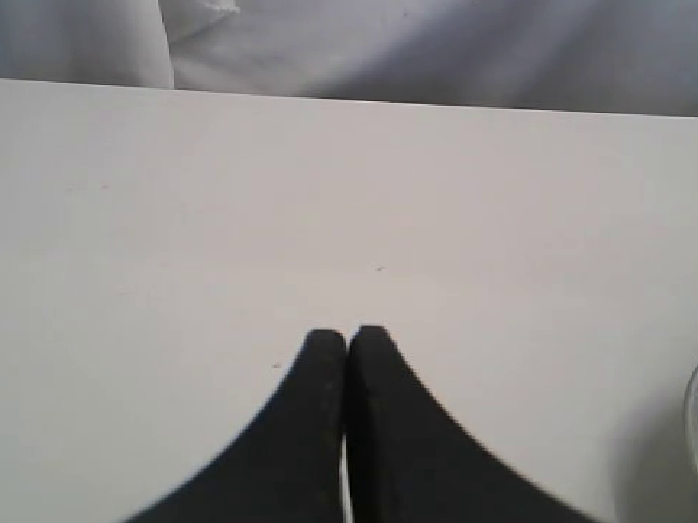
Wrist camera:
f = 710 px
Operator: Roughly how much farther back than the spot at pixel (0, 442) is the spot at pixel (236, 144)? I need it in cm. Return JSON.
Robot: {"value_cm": 22.8}
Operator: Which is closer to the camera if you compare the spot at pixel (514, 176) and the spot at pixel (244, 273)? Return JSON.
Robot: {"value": "spot at pixel (244, 273)"}
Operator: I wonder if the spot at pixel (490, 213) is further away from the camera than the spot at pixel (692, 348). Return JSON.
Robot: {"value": true}
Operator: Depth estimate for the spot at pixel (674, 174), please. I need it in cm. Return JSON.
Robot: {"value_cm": 54.6}
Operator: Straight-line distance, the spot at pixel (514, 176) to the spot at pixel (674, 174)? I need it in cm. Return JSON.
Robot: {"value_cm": 12.1}
